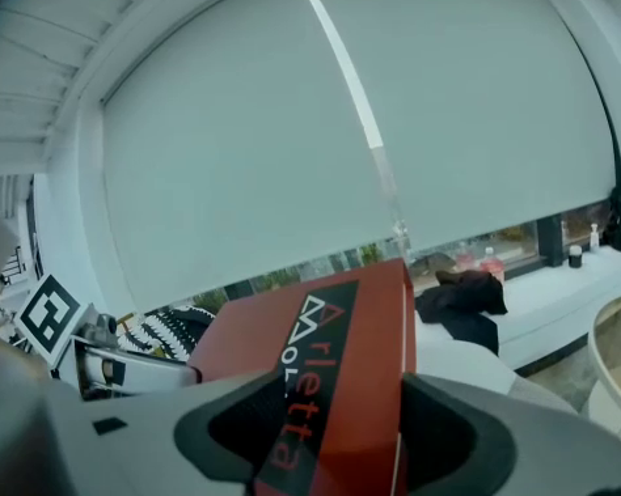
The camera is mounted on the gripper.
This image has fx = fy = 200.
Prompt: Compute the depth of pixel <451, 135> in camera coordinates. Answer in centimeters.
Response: 59.5 centimeters

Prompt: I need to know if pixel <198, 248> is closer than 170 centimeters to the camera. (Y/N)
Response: Y

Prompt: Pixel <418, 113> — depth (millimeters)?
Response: 618 millimeters

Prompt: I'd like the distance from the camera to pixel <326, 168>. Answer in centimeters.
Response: 73.8 centimeters

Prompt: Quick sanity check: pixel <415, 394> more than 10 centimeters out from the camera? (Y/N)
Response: N

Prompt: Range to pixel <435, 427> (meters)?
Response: 0.043 meters

